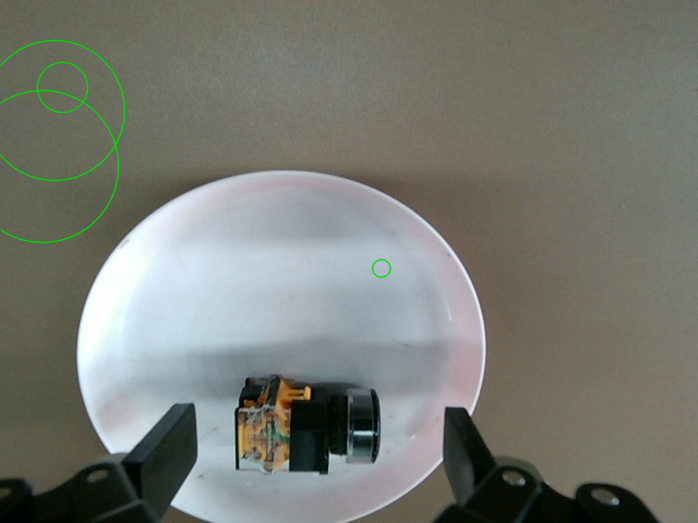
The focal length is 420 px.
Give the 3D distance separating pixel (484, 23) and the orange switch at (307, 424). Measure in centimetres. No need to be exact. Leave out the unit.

19

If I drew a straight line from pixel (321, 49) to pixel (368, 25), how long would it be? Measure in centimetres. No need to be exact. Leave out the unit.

2

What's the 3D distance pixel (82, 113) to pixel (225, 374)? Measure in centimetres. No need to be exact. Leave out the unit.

13

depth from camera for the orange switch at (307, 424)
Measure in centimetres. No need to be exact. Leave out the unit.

19

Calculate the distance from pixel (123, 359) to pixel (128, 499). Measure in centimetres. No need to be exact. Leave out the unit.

11

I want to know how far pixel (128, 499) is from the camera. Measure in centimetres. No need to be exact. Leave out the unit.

10

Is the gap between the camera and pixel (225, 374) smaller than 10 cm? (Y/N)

N

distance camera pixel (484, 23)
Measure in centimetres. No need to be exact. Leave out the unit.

18

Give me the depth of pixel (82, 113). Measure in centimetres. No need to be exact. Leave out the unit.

17

